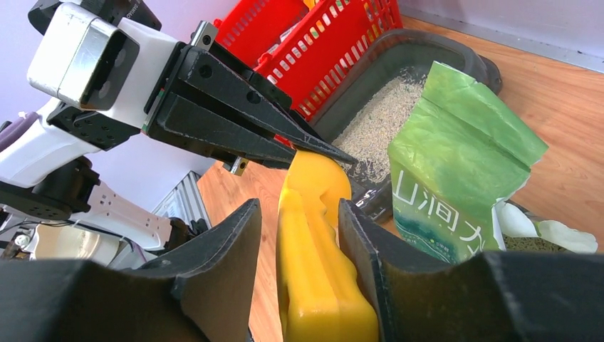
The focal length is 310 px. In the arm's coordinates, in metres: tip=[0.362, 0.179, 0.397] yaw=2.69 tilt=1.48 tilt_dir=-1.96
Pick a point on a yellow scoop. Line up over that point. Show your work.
Yellow scoop: at (325, 310)
Where the gripper would land: (443, 312)
Offset right in the image ~ 0.038 m (as if seen from straight overhead; perspective puts the point's pixel left of the landing spot)
Offset up in the image ~ -0.055 m
Image right, in the arm's axes = (cos(yaw), sin(yaw)) = (cos(2.69), sin(2.69)) = (-0.900, 0.436)
Image up, in the arm's axes = (-sin(yaw), cos(yaw)) = (-0.436, -0.900)
Move = offset right * image right + offset up * image up = 0.038 * (-0.900, 0.436) + (-0.055) * (-0.436, -0.900) = (-0.010, 0.066) m
New position = tip + move = (0.362, 0.179) + (-0.010, 0.066) = (0.352, 0.245) m
Distance to move = sqrt((-0.010)**2 + 0.066**2) = 0.067 m
Lined up before the move (within 0.02 m)? 0.067 >= 0.02, so no
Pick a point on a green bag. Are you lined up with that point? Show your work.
Green bag: at (464, 149)
Where the gripper would land: (443, 312)
Offset right in the image ~ 0.086 m
Offset up in the image ~ 0.098 m
Image right, in the arm's axes = (cos(yaw), sin(yaw)) = (cos(2.69), sin(2.69)) = (-0.900, 0.436)
Image up, in the arm's axes = (-sin(yaw), cos(yaw)) = (-0.436, -0.900)
Move = offset right * image right + offset up * image up = 0.086 * (-0.900, 0.436) + 0.098 * (-0.436, -0.900) = (-0.120, -0.051) m
New position = tip + move = (0.362, 0.179) + (-0.120, -0.051) = (0.242, 0.128) m
Distance to move = sqrt((-0.120)**2 + (-0.051)**2) = 0.130 m
Lined up (within 0.02 m)? 0.130 >= 0.02, so no
